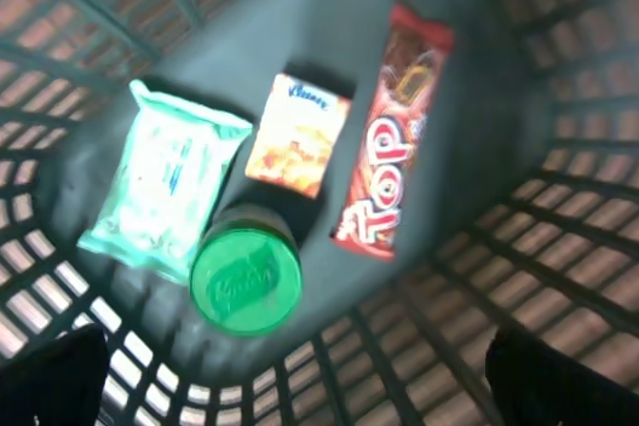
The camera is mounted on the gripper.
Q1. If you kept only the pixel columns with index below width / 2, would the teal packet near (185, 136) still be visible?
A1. yes

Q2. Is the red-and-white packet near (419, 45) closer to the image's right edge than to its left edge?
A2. yes

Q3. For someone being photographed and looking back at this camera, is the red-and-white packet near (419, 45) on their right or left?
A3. left

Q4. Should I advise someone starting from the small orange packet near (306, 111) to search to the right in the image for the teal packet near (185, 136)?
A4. no

